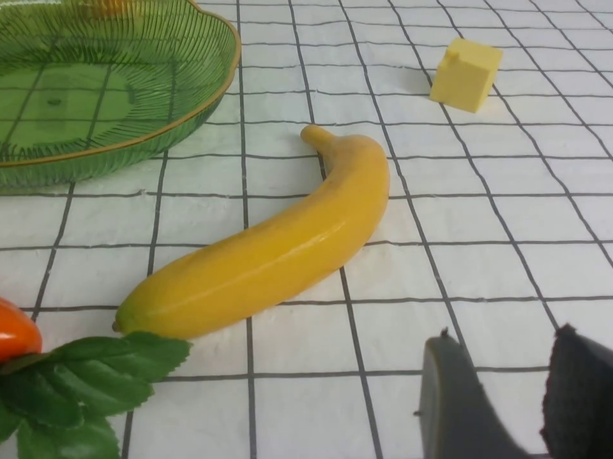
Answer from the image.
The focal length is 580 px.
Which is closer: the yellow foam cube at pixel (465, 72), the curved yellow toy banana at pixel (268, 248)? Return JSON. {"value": "curved yellow toy banana"}
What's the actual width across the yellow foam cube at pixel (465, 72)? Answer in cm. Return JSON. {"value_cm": 3.8}
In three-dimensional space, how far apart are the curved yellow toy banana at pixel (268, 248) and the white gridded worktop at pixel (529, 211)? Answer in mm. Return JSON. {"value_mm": 173}
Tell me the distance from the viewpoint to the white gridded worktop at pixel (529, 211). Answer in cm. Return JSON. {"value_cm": 33.8}
